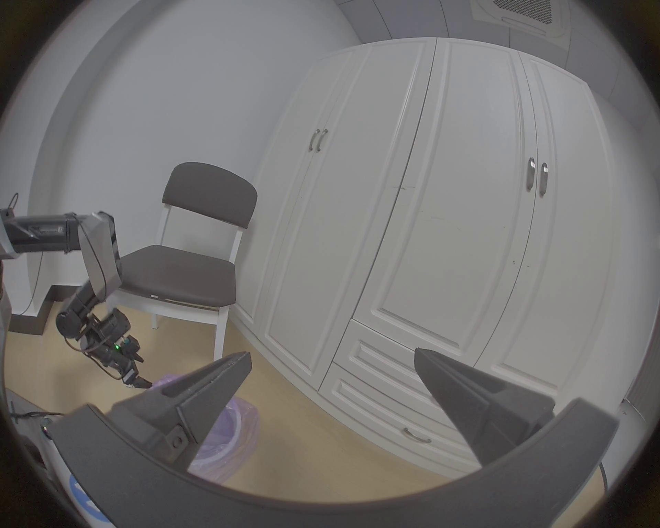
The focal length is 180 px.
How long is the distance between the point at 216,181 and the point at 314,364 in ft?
2.734

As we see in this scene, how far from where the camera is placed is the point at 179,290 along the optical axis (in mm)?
355

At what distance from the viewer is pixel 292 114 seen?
2.588ft

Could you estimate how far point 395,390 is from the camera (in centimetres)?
47.1

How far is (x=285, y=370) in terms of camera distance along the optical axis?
2.388 feet

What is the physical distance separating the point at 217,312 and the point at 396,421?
670mm

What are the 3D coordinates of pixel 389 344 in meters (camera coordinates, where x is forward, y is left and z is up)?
(0.494, -0.181, -0.242)

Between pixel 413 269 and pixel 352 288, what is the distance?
7.81 inches

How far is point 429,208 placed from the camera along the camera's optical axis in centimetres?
45.7

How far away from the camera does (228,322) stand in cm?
95.3

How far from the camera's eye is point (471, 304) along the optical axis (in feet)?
1.285

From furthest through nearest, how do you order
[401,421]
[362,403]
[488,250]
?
[362,403]
[401,421]
[488,250]

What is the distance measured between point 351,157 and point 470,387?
27.56 inches

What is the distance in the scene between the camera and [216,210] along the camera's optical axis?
2.089 feet

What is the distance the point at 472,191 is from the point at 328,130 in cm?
60.7

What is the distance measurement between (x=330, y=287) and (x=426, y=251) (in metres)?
0.330

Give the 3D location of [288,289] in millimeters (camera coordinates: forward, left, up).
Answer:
(720, 170, -104)

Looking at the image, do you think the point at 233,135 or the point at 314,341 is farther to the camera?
the point at 233,135

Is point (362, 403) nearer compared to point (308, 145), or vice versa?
point (362, 403)

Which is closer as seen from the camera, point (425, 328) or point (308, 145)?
point (425, 328)

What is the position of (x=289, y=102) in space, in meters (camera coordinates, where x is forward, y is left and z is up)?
(0.817, 0.240, 0.966)

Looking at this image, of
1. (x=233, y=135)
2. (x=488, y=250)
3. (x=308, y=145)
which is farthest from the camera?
(x=233, y=135)

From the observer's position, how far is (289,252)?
72.3 cm
